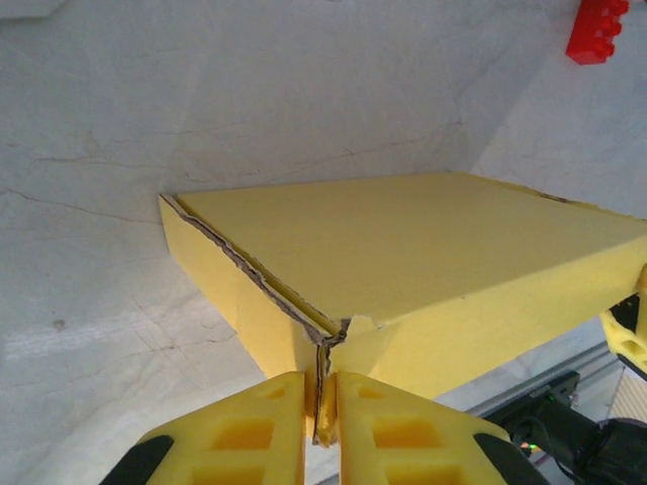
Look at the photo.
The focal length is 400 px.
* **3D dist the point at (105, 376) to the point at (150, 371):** 0.02 metres
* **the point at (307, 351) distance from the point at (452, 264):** 0.06 metres
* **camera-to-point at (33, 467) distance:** 0.19 metres
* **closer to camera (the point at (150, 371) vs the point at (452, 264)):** The point at (452, 264)
